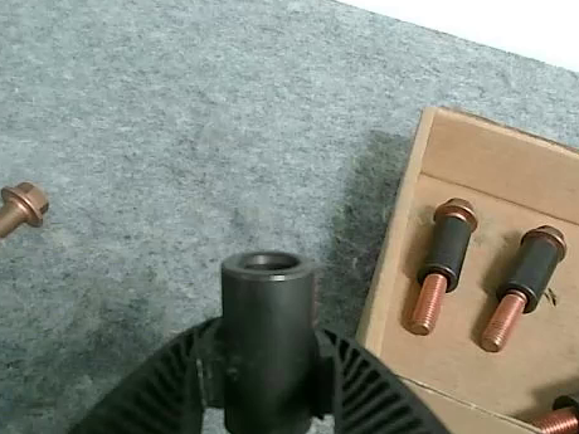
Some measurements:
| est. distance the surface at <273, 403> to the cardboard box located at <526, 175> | 8.6 inches |
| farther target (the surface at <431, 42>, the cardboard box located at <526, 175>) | The surface at <431, 42> |
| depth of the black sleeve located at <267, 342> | 4.3 inches |
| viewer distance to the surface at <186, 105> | 12.2 inches |
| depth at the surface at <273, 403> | 4.3 inches |
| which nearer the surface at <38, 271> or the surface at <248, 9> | The surface at <38, 271> |
